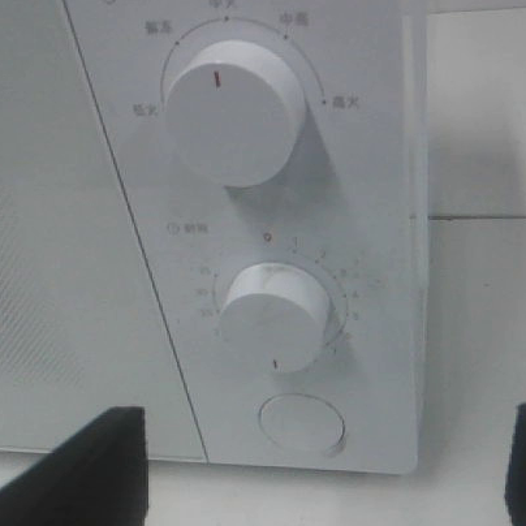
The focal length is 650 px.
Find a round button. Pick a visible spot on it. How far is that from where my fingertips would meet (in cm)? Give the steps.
Where the fingertips would meet: at (326, 453), depth ~ 12.0 cm
Round button: at (301, 423), depth ~ 27.4 cm
Ahead = object depth - fingertip depth = 27.4 - 12.0 = 15.4 cm
Right of the fingertips ~ -1.0 cm
Down from the fingertips ~ 2.8 cm
Straight-line distance = sqrt(ahead**2 + right**2 + down**2) = sqrt(15.4**2 + (-1.0)**2 + 2.8**2) = 15.7 cm
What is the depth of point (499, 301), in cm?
41.3
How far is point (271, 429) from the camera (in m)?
0.28
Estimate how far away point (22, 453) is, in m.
0.34
